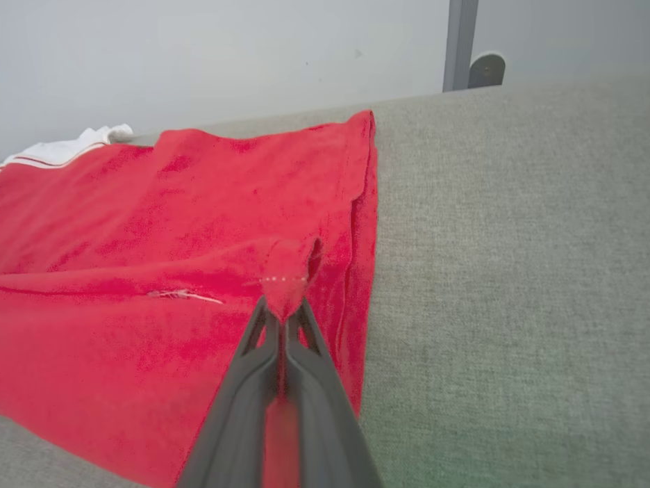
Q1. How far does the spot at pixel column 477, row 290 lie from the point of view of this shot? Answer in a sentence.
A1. The distance from the camera to the spot at pixel column 477, row 290 is 0.172 m.

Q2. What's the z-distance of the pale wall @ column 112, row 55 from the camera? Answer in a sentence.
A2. The pale wall @ column 112, row 55 sits 0.440 m from the camera.

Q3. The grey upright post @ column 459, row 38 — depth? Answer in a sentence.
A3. From the lens, the grey upright post @ column 459, row 38 is about 0.432 m away.

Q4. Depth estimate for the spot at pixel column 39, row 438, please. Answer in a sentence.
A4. The spot at pixel column 39, row 438 sits 0.159 m from the camera.

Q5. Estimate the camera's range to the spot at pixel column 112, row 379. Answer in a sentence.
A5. From the lens, the spot at pixel column 112, row 379 is about 0.152 m away.

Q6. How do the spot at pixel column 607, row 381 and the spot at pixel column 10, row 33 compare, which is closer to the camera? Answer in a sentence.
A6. Comparing the spot at pixel column 607, row 381 and the spot at pixel column 10, row 33, the smaller distance from the camera belongs to the spot at pixel column 607, row 381.

